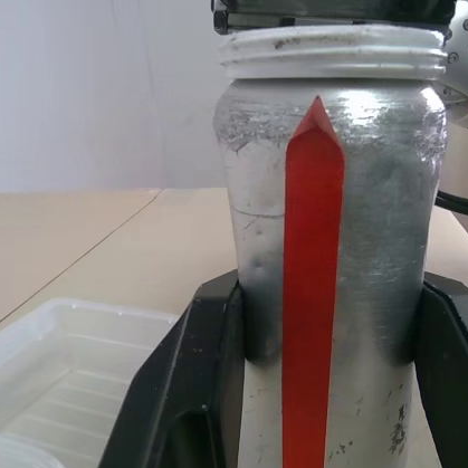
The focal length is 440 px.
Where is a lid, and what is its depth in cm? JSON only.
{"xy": [333, 51], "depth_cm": 6.5}
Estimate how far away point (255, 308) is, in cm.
8.6
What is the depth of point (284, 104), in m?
0.07
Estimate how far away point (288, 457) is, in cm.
9.2
